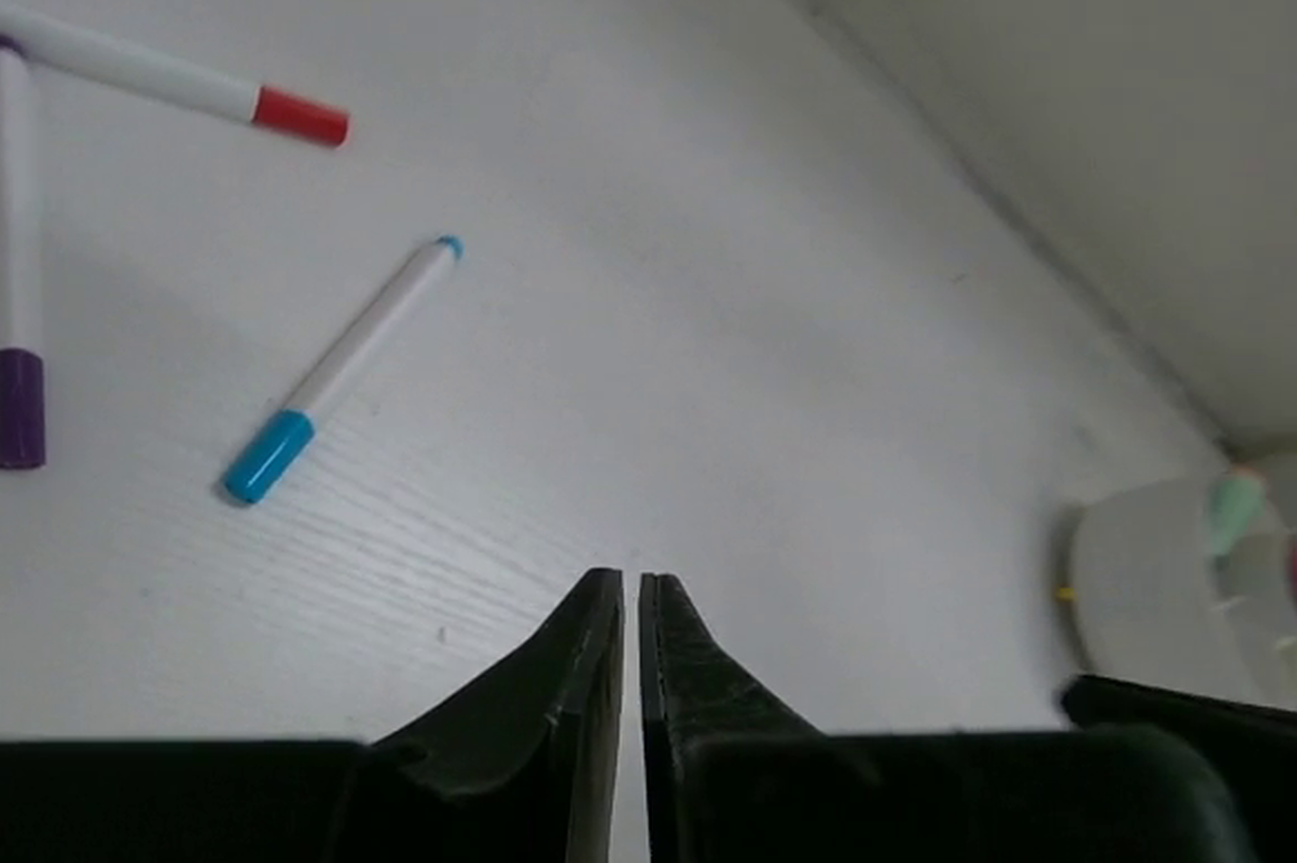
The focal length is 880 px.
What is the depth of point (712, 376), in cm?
39.9
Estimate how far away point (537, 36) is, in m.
0.376
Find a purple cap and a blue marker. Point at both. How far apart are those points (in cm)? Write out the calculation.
Purple cap: at (14, 370), depth: about 22.4 cm
Blue marker: at (287, 434), depth: about 26.5 cm
Difference across the image: about 5.6 cm
Depth difference = 26.5 - 22.4 = 4.1 cm
Straight-line distance = sqrt(difference across the image^2 + depth difference^2) = sqrt(5.6^2 + 4.1^2) = 6.9 cm
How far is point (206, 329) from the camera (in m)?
0.265
